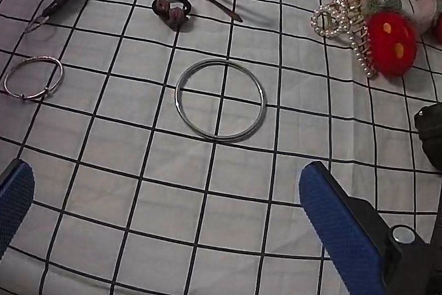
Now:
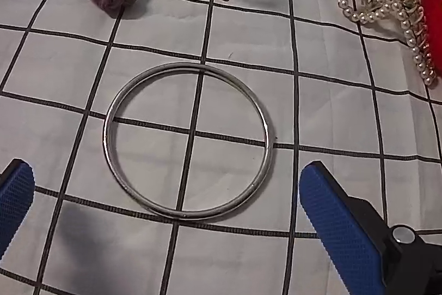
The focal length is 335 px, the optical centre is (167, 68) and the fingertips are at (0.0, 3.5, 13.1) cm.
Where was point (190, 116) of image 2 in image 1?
[221, 88]
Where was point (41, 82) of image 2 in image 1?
[134, 68]
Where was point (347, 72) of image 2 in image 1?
[312, 67]
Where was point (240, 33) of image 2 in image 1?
[249, 42]
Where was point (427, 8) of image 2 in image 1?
[371, 28]
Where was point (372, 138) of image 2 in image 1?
[324, 105]
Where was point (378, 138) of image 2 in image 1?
[328, 106]
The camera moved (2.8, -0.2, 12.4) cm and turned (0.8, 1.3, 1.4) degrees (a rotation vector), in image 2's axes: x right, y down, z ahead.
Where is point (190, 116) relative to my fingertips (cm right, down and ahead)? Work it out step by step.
Same point in image 1: (221, 88)
Lens distortion: small
With the camera's turn undone = (221, 88) rotated by (-0.8, -1.3, -1.4) degrees = (214, 91)
Shift in y = 91 − 116 = -25 px
Pixels from centre = 91 − 68 = 23 px
Depth = (focal length × move down − pixels from centre × move ahead) / shift = (335 × (-0.2) − 23 × 12.4) / (-25) = (-67 − 285.2) / (-25) = -352.2 / (-25) = 14.1 cm
Right of the camera = (x − centre x) × depth / focal length = (190 − 167) × 14.1 / 335 = 1.0 cm
Down from the camera = (y − centre y) × depth / focal length = (116 − 68) × 14.1 / 335 = 2.0 cm
Offset = (right, down, depth) − fingertips = (1.0, 2.0, 14.1) − (0.0, 3.5, 13.1) = (1.0, -1.5, 1.0) cm
Would the fingertips close on that exact spot? maybe
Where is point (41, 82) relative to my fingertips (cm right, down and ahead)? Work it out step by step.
Same point in image 1: (134, 68)
Lens distortion: too large to triangulate
Depth by eye ≈ 15.3 cm
Right of the camera ≈ -6.1 cm
Down from the camera ≈ 0.7 cm
Offset = (right, down, depth) − fingertips = (-6.1, 0.7, 15.3) − (0.0, 3.5, 13.1) = (-6.1, -2.8, 2.2) cm
Would the fingertips close on that exact spot? no
